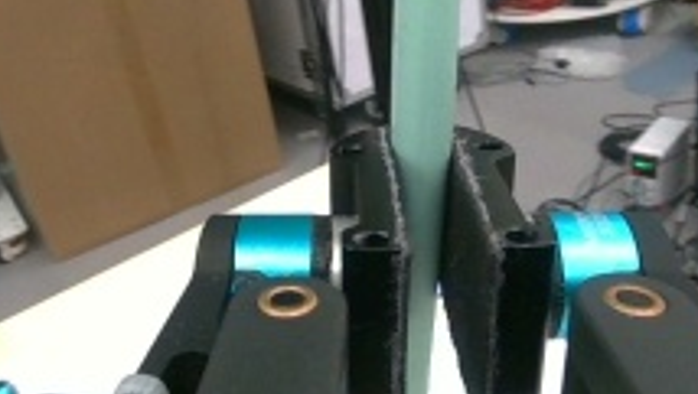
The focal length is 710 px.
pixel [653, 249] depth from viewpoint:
83 millimetres
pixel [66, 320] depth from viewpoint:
624 millimetres
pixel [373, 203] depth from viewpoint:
88 millimetres
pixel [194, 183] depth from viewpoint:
2124 millimetres
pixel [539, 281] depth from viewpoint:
80 millimetres
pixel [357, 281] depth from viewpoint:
79 millimetres
